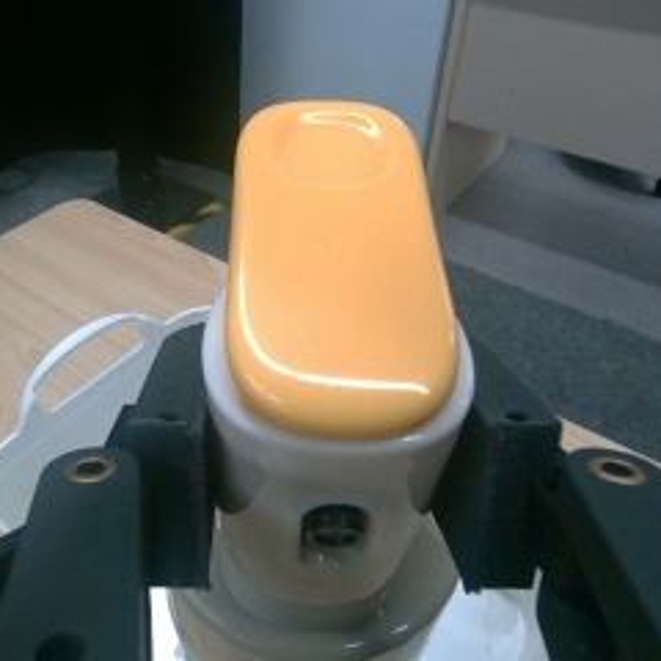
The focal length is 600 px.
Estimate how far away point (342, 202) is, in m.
0.084
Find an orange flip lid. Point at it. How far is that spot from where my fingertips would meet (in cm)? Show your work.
Where the fingertips would meet: at (310, 365), depth ≈ 11.2 cm
Orange flip lid: at (342, 342), depth ≈ 7.0 cm
Ahead = object depth - fingertip depth = 7.0 - 11.2 = -4.2 cm
Right of the fingertips ≈ 0.0 cm
Down from the fingertips ≈ -0.5 cm
Straight-line distance = √(ahead² + right² + down²) = √((-4.2)² + 0.0² + (-0.5)²) = 4.2 cm
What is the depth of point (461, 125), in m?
1.561
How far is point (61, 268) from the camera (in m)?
0.559
